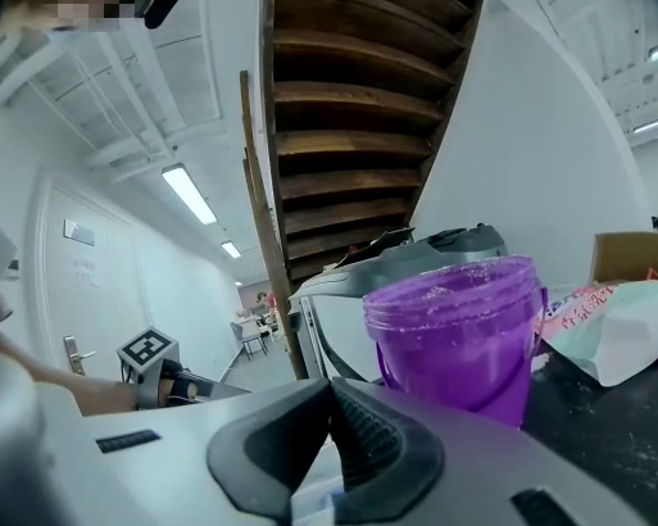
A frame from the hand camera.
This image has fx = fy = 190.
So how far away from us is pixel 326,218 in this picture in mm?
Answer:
1511
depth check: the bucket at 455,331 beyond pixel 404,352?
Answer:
No
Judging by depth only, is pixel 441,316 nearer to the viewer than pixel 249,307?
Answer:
Yes
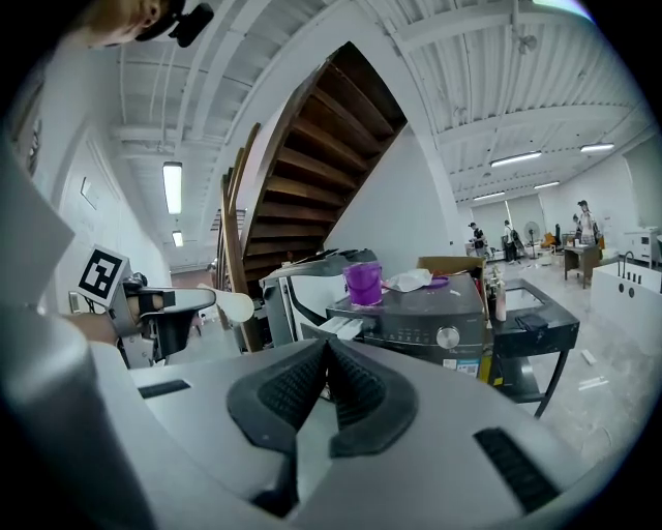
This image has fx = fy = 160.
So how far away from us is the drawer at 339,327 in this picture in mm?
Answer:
576
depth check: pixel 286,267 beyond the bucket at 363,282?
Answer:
Yes
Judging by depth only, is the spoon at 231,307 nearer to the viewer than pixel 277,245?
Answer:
Yes
